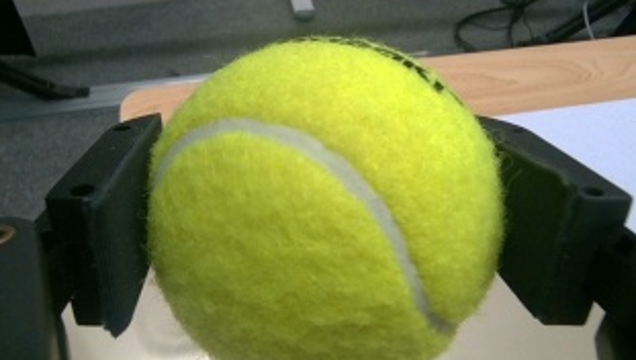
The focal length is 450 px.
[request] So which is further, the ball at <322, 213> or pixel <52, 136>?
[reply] Pixel <52, 136>.
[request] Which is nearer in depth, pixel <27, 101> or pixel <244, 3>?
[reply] Pixel <27, 101>.
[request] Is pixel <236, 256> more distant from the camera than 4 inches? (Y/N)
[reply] N.
